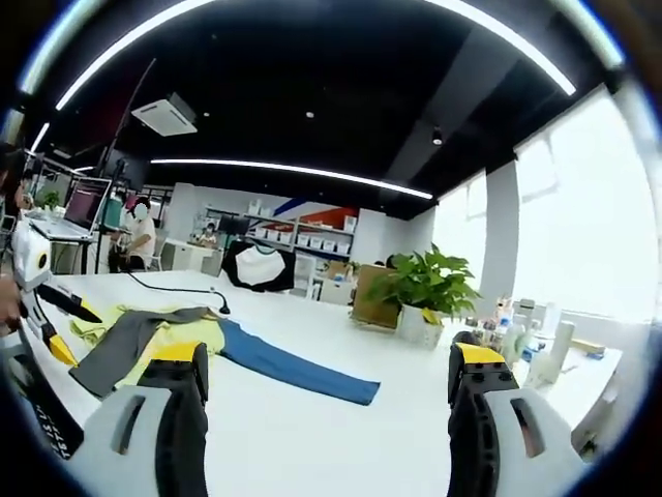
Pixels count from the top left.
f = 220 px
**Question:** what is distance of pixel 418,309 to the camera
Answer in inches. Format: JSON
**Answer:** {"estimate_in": 27.2}

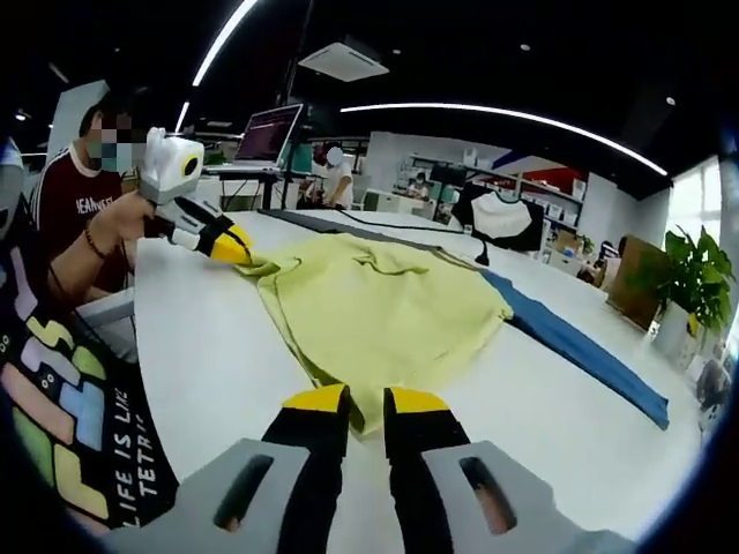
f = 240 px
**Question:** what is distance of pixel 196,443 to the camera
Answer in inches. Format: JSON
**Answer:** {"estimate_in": 2.9}

